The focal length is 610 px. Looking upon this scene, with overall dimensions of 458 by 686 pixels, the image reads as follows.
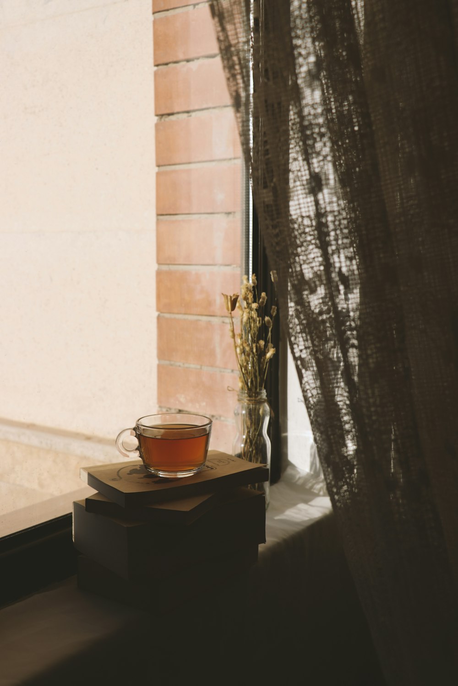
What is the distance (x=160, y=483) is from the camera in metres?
0.79

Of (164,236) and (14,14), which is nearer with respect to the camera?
(14,14)

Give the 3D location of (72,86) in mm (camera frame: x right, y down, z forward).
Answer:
(-258, -422, 995)

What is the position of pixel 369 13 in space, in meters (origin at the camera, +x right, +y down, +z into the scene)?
(0.16, -0.38, 0.69)

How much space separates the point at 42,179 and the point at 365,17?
0.53 metres

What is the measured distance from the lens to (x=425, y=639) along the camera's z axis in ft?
2.49

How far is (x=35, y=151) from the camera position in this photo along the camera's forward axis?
92 cm

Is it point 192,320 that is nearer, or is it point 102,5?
point 102,5

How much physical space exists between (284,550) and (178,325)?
1.58 ft

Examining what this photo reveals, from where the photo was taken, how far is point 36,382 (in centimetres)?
96

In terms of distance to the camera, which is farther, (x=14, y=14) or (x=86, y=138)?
(x=86, y=138)

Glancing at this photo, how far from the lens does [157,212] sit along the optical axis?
119 centimetres

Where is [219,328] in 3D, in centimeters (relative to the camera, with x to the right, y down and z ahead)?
(-2, -3, 121)

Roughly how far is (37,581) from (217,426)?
1.66 feet

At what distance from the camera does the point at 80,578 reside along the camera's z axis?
2.67ft

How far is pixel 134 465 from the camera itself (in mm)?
874

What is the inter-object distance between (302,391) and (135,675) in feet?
1.30

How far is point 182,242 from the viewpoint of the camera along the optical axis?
1.20m

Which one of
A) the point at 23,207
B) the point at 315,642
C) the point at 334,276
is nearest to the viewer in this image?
the point at 334,276

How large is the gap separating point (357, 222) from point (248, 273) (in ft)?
1.77

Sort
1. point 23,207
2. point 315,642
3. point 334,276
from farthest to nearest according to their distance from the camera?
point 315,642 → point 23,207 → point 334,276

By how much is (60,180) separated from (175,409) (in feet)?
1.66

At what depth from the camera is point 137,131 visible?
114cm
